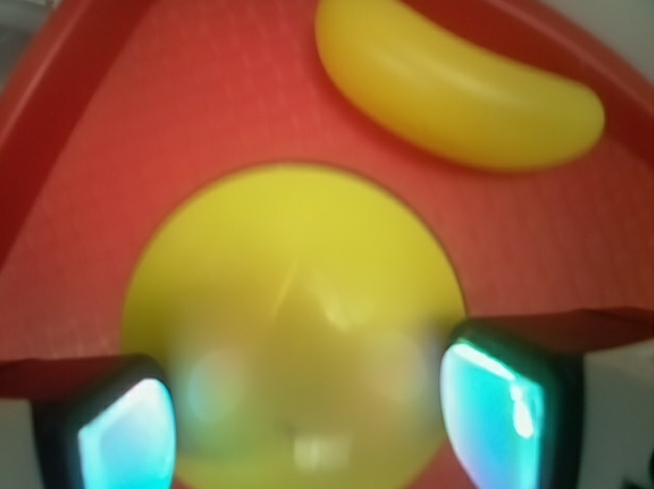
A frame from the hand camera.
**Question:** Say the depth of point 96,127. Give it in mm. Digits only.
**Answer:** 99

**Question:** How far away from the viewer does point 190,139 sit, in mm? Digits only.
**Answer:** 101

**Question:** What's the depth to point 612,224, in mm? Digits only.
**Answer:** 107

**Question:** Give the depth of point 561,100 relative to the camera. Give it in mm. Digits only.
**Answer:** 91

